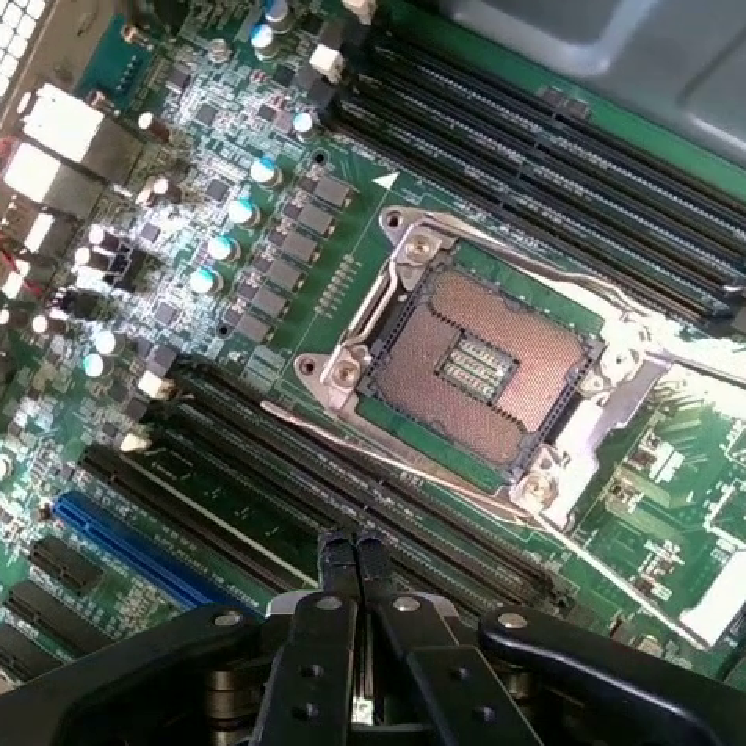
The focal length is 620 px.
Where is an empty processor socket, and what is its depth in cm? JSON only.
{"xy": [483, 364], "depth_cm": 19.6}
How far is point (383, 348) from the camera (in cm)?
19.9
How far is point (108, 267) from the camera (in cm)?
20.9
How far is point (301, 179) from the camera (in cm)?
20.6
